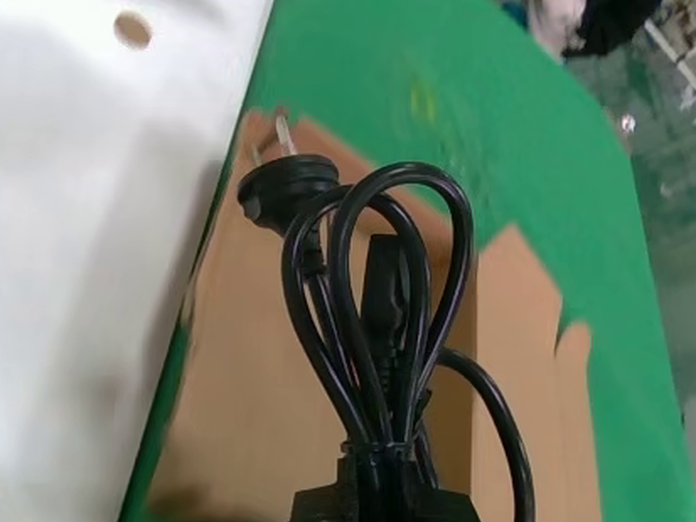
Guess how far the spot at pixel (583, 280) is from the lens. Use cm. About 71.6 cm.
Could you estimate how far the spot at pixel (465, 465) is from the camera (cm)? 41.5 cm, roughly.
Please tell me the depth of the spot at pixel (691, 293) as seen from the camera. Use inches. Around 127.1 in.
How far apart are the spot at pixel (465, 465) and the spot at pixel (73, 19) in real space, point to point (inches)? Estimated: 14.7 in.
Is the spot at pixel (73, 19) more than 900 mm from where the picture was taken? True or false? False.
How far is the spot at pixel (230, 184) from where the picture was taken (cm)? Around 39.0 cm.
